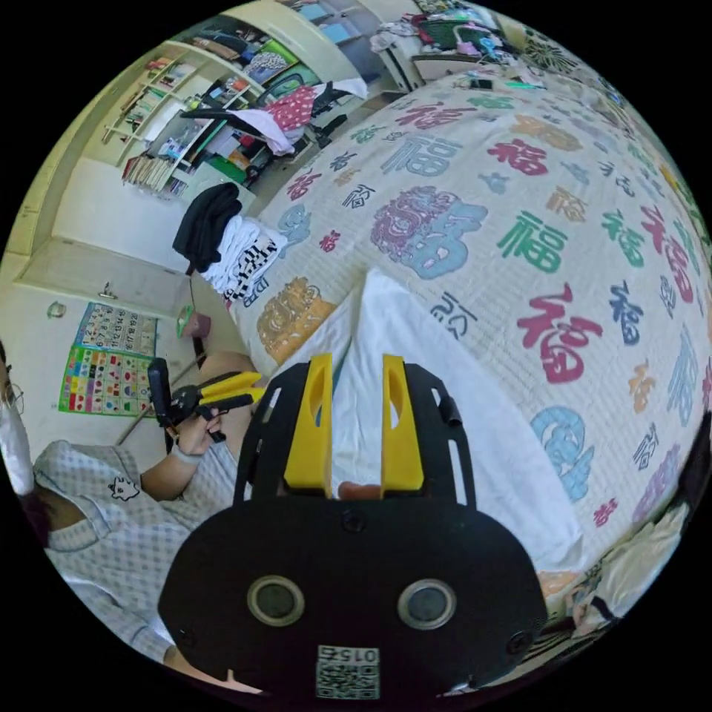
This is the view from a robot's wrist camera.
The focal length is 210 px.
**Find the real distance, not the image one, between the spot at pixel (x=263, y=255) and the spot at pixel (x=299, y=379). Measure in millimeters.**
401 mm.

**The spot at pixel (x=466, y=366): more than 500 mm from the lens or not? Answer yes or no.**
No.

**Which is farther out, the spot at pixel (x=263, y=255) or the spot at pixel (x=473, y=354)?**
The spot at pixel (x=263, y=255).

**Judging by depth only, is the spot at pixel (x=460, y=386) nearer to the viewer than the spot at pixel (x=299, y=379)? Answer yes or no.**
No.

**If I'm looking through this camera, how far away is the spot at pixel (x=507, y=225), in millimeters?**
196 mm.

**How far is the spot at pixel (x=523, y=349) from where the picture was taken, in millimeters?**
184 mm.

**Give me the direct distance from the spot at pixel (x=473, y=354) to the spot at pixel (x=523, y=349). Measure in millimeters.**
59 mm.

